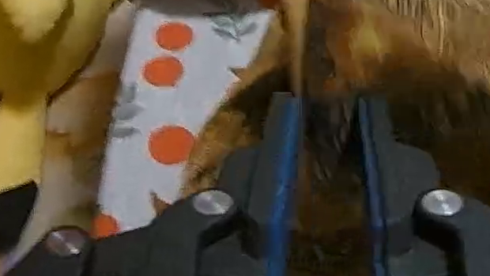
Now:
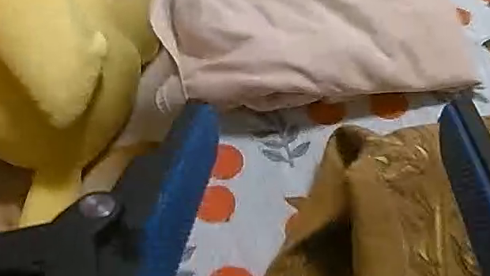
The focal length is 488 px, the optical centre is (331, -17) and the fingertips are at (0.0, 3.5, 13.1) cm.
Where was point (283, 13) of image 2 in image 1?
out of view
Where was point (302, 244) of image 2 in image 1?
[240, 99]
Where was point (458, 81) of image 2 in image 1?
out of view
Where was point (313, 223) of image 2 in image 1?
[251, 78]
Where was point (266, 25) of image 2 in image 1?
out of view
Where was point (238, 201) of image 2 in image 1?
[185, 69]
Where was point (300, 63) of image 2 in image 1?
out of view
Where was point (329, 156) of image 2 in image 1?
[271, 28]
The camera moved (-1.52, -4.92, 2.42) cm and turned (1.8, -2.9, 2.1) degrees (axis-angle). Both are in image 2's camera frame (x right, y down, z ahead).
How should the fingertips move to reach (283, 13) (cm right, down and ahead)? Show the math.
Match in image 1: out of view, so can't triangulate
Depth ≈ 27.4 cm
Right of the camera = (x - centre x) · depth / focal length = (283 - 331) · 27.4 / 488 = -2.7 cm
Down from the camera = (y - centre y) · depth / focal length = (13 - (-17)) · 27.4 / 488 = 1.7 cm
From the fingertips = (right, down, depth) - fingertips = (-2.7, 1.7, 27.4) - (0.0, 3.5, 13.1) = (-2.7, -1.8, 14.3) cm
Between the fingers? no
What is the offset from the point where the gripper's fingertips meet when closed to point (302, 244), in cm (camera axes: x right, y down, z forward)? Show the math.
Match in image 1: (240, 99)
Lens distortion: too large to triangulate
Depth ≈ 17.9 cm
Right of the camera ≈ -1.2 cm
Down from the camera ≈ 10.7 cm
From the fingertips = (right, down, depth) - fingertips = (-1.2, 10.7, 17.9) - (0.0, 3.5, 13.1) = (-1.2, 7.2, 4.8) cm
Between the fingers? no
